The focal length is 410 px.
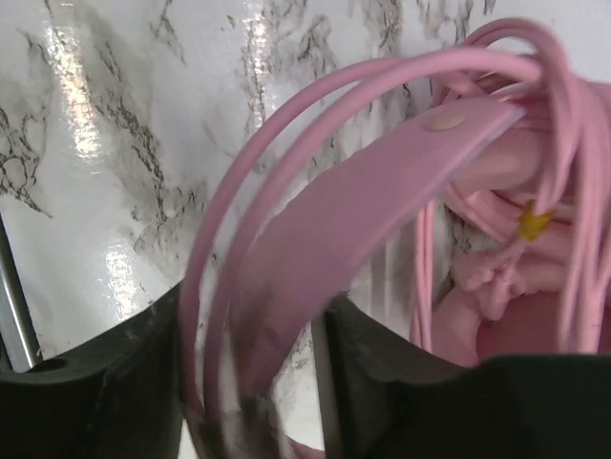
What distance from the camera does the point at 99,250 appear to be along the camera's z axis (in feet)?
0.613

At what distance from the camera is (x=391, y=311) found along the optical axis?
9.53 inches

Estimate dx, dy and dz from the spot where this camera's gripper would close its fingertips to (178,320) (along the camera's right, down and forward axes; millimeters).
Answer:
(-17, 4, -37)

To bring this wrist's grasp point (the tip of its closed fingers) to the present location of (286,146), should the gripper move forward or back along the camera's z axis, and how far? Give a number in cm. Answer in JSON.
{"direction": "forward", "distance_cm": 4.5}

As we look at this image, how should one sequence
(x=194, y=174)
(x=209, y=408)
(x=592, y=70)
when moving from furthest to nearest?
(x=592, y=70) > (x=194, y=174) > (x=209, y=408)

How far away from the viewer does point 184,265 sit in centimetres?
20.1

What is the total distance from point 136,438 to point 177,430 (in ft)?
0.117

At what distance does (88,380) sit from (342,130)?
0.165 metres

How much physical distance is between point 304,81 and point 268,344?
127mm

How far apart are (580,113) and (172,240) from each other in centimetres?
16.7

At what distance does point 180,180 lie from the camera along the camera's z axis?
0.613 ft

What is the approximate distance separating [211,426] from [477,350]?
16.0 cm

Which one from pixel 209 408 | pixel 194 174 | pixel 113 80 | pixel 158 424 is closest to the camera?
pixel 158 424

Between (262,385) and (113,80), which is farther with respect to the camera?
(113,80)

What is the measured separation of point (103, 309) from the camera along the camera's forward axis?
19.6 centimetres

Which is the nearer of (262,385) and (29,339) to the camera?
(262,385)

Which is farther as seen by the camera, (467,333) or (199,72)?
(467,333)

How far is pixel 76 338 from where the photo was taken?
0.197m

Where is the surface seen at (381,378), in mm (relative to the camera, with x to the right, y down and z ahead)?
(11, 22, 63)

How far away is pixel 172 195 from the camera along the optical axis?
0.188 metres

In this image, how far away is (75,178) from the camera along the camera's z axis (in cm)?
17.5

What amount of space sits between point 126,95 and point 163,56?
2.2cm

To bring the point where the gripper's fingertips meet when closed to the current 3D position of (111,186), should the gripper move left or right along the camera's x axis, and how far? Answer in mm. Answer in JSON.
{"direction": "left", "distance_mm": 70}

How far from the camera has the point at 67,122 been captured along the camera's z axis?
0.548ft

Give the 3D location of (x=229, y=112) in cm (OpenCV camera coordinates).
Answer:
(-3.4, -5.2, 18.3)

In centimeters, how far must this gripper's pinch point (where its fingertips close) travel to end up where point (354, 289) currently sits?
9.5

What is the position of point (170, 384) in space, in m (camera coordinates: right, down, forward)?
(-0.035, 0.040, 0.103)
